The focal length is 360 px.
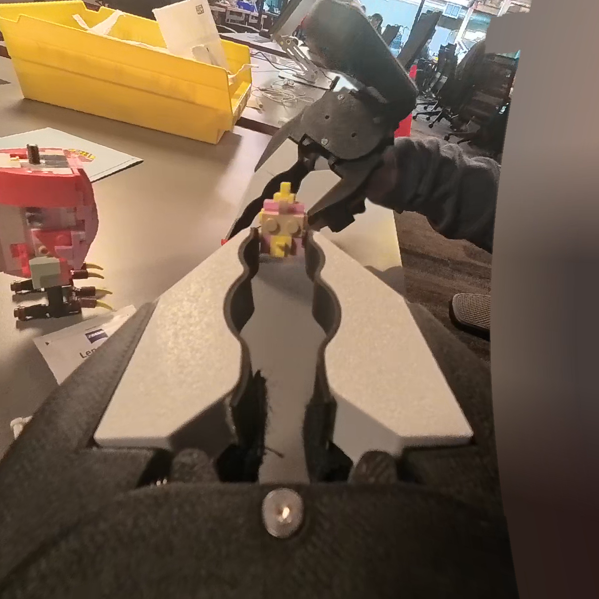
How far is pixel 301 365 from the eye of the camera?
0.741 feet

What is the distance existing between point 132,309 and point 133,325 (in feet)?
0.49

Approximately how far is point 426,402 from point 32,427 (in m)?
0.07

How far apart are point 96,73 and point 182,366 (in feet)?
1.69

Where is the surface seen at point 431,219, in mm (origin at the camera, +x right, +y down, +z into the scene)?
(128, -79, 346)

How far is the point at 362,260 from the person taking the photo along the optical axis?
0.35m

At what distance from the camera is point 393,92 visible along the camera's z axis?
251mm

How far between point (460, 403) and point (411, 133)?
184.10 inches

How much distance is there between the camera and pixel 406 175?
0.32 metres

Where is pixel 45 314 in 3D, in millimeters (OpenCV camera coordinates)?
(-145, 8, 200)

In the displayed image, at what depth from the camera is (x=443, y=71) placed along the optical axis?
4.66m

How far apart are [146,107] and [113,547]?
0.53m

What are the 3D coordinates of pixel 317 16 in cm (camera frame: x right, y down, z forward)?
(1.1, -16.8, 19.9)

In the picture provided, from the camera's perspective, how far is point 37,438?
0.06m

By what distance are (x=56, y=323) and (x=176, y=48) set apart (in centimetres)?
54.0

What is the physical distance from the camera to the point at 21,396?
0.548 ft

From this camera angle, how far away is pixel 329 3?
195 millimetres

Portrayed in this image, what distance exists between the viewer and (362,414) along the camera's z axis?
0.230 feet
